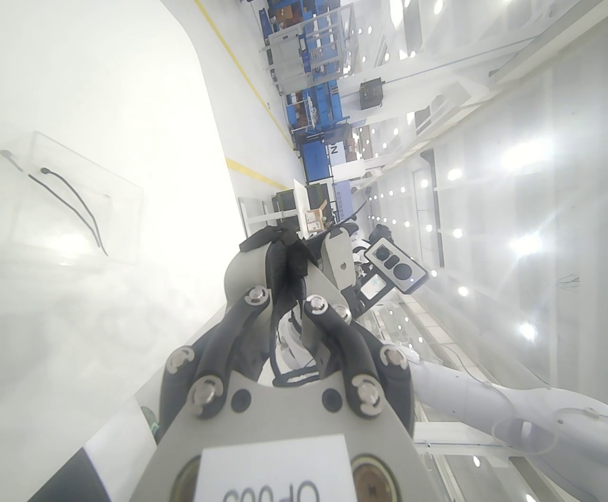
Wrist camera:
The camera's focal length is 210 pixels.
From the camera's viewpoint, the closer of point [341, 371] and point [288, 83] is point [341, 371].
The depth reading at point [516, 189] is 12 ft.
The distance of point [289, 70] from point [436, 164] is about 13 ft.
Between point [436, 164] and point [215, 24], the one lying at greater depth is point [436, 164].
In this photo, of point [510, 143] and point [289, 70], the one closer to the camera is point [510, 143].
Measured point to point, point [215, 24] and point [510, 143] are 16 ft apart.
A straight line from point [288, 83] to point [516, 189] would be 16 ft long.
